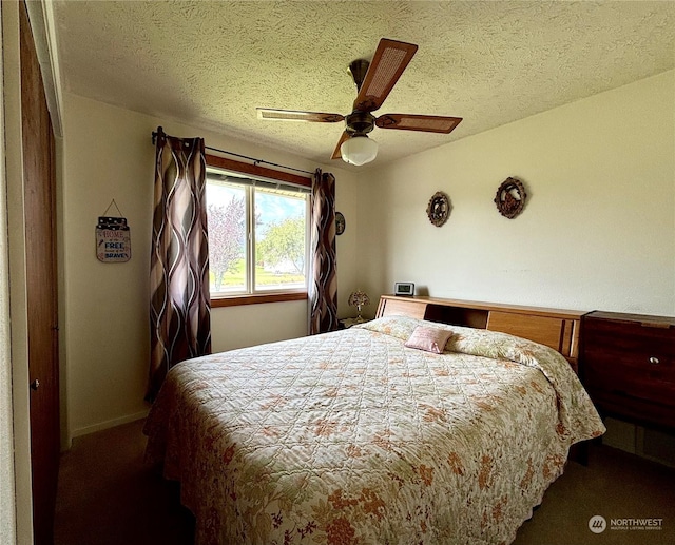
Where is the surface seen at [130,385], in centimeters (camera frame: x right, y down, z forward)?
(-170, 92, 255)

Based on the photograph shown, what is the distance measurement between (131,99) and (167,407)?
7.24ft

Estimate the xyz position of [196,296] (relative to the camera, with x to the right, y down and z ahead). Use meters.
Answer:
(-1.21, 0.21, 2.68)

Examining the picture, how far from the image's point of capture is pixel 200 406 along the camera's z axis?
140 centimetres

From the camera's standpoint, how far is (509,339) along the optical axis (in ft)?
6.81

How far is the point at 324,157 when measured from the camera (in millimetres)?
3559

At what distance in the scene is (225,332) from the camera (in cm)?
303

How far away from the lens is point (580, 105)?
2.31 m

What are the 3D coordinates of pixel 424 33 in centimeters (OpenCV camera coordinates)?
(46, -127, 165)

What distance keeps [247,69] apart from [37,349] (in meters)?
1.83

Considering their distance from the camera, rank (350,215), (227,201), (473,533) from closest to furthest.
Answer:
(473,533) → (227,201) → (350,215)

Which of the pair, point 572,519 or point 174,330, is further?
point 174,330

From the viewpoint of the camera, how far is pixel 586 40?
5.54 ft

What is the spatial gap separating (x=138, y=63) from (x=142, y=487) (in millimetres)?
2543

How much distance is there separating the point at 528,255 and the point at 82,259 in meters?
3.51

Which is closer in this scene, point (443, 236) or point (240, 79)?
point (240, 79)

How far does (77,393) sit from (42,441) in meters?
1.38

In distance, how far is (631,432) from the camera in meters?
2.16

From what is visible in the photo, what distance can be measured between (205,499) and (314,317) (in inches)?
92.6

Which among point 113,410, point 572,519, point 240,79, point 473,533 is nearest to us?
point 473,533

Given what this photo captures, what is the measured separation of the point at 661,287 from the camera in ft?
6.59

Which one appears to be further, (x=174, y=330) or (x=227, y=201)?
(x=227, y=201)

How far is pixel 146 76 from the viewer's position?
203 centimetres
